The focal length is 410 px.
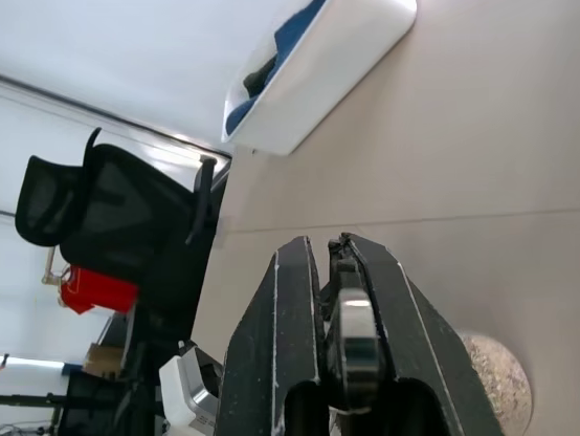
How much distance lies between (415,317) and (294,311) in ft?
0.064

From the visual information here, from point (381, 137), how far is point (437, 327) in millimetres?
351

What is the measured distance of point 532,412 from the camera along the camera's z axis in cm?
21.7

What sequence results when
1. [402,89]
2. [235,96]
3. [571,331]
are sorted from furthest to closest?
1. [235,96]
2. [402,89]
3. [571,331]

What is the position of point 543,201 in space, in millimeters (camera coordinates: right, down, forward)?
(149, -10, 243)

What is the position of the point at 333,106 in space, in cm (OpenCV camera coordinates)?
(5.0, -12.8, 47.4)

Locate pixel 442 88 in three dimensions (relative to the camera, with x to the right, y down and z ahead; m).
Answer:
(0.126, -0.107, 0.344)

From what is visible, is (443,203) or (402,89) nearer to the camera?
(443,203)

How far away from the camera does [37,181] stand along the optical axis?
1029 millimetres

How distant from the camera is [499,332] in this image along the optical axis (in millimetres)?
242

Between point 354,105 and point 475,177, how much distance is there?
0.652 feet

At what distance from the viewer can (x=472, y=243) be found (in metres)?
0.278

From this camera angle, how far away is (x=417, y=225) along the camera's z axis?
32.7 cm

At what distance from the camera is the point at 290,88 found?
0.436 meters

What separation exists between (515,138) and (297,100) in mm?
241

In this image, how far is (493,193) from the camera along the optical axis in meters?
0.274

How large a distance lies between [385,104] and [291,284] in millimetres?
368

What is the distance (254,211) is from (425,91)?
0.334 m

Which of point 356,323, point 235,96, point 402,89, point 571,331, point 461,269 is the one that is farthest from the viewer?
point 235,96

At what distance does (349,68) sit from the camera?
1.378 feet

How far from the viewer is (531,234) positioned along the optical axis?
9.61 inches

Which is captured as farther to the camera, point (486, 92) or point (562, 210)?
point (486, 92)

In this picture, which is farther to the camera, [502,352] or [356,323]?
[502,352]
